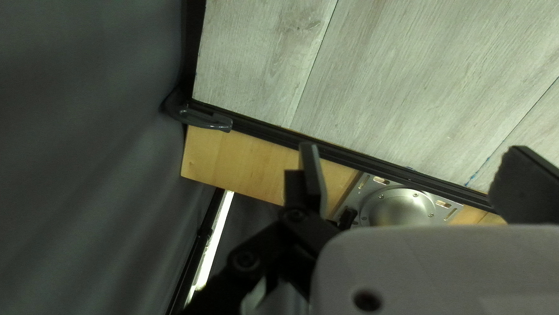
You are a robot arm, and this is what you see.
Input: Estimate, in the real 3D scene, the distance from the spot at (216,245) to the spot at (177,202). Give it in m.
Output: Around 0.188 m, point to point.
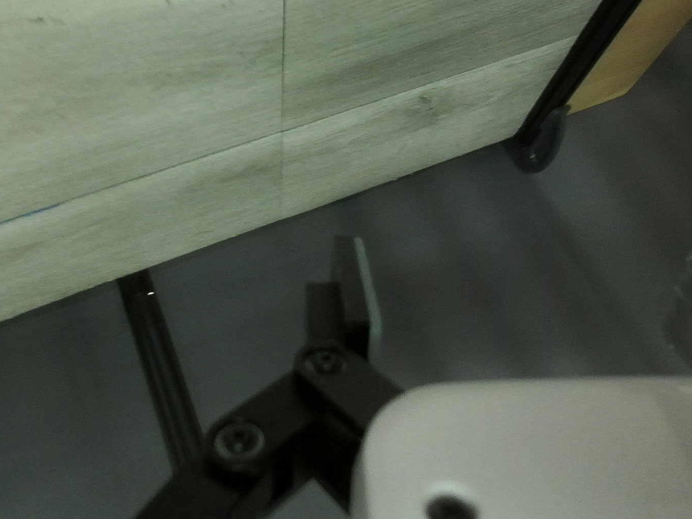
Input: Estimate, in the real 3D scene, the distance from the spot at (90,267) to the spot at (36,93). Give it in m.
Output: Around 0.225 m, point to point.
